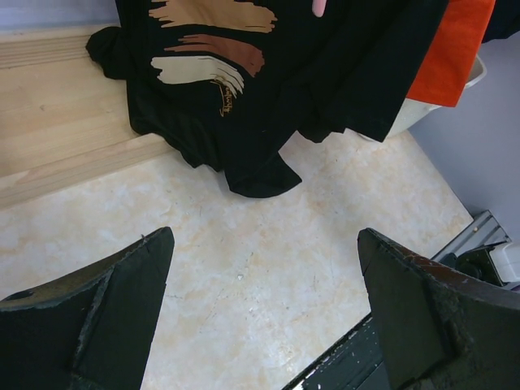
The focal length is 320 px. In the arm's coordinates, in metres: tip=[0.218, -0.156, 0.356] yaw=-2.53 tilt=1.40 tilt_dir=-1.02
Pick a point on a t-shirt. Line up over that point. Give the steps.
T-shirt: at (226, 76)
Where the gripper would land: (183, 326)
Error right in the picture ≈ 0.005 m
Error up in the picture ≈ 0.351 m
Picture right, in the arm's axes = (cos(yaw), sin(yaw)) = (cos(-2.53), sin(-2.53)) = (-0.819, -0.574)
Picture up, in the arm's axes = (-sin(yaw), cos(yaw)) = (0.574, -0.819)
Move = error right × picture right + error up × picture up = 0.005 × (-0.819, -0.574) + 0.351 × (0.574, -0.819) = (0.197, -0.290) m
Goal = tip + move = (0.218, -0.156) + (0.197, -0.290) = (0.415, -0.446) m
Distance to move = √(0.197² + (-0.290)²) = 0.351 m
Lined up to begin with (within 0.02 m)? 0.351 ≥ 0.02, so no
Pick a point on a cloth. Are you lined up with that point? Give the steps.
Cloth: at (444, 71)
Where the gripper would land: (183, 326)
Error right in the picture ≈ 0.231 m
Error up in the picture ≈ 0.252 m
Picture right, in the arm's axes = (cos(yaw), sin(yaw)) = (cos(-2.53), sin(-2.53)) = (-0.819, -0.574)
Picture up, in the arm's axes = (-sin(yaw), cos(yaw)) = (0.574, -0.819)
Move = error right × picture right + error up × picture up = 0.231 × (-0.819, -0.574) + 0.252 × (0.574, -0.819) = (-0.045, -0.339) m
Goal = tip + move = (0.218, -0.156) + (-0.045, -0.339) = (0.173, -0.495) m
Distance to move = √((-0.045)² + (-0.339)²) = 0.342 m
Lined up (within 0.02 m)? 0.342 ≥ 0.02, so no
